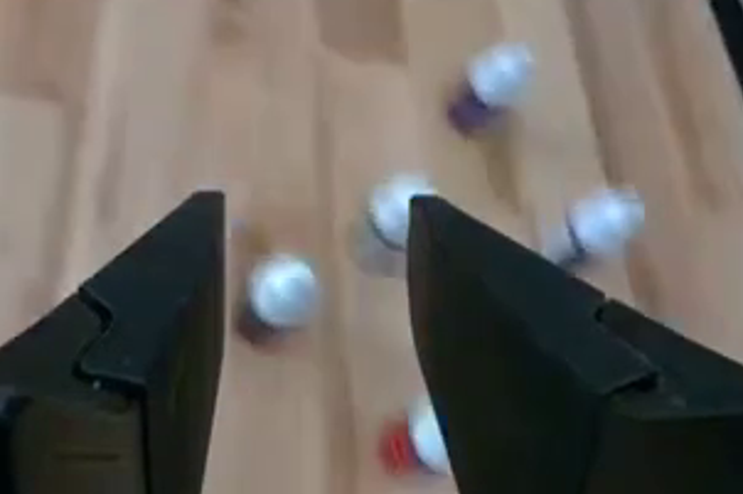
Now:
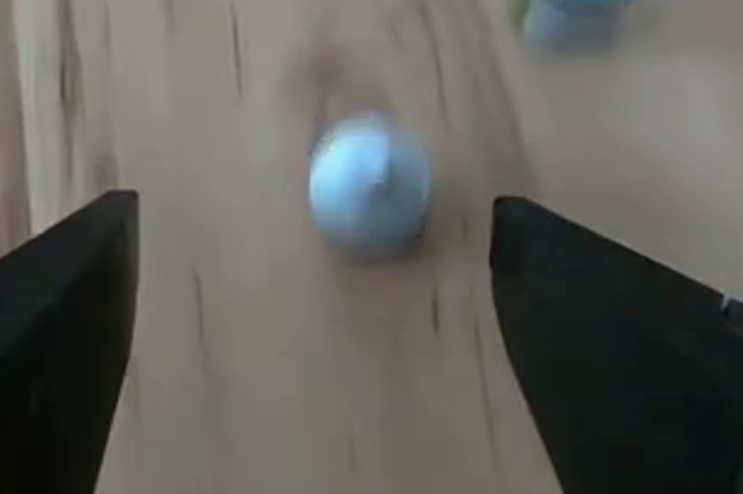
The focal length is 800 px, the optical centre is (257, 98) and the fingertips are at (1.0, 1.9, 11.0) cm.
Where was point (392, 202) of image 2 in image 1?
[306, 301]
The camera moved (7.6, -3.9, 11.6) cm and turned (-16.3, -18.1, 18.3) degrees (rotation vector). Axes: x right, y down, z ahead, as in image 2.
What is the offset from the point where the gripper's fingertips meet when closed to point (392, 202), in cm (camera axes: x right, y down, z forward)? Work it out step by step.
Same point in image 1: (306, 301)
Lens distortion: small
With the camera's turn undone = (306, 301) rotated by (16.3, 18.1, -18.3) degrees = (595, 9)
Shift in x = 595 - 392 = 203 px
Pixels from centre = 595 - 257 = 338 px
Depth = (focal length × move right - pixels from centre × move ahead) / shift = (800 × 7.6 - 338 × 11.6) / 203 = (6080 - 3920.8) / 203 = 2159.2 / 203 = 10.6 cm
Right of the camera = (x - centre x) × depth / focal length = (392 - 257) × 10.6 / 800 = 1.8 cm
Down from the camera = (y - centre y) × depth / focal length = (202 - 98) × 10.6 / 800 = 1.4 cm
From the fingertips = (right, down, depth) - fingertips = (1.8, 1.4, 10.6) - (1.0, 1.9, 11.0) = (0.8, -0.5, -0.4) cm
Would closing now pinch that exact spot? yes
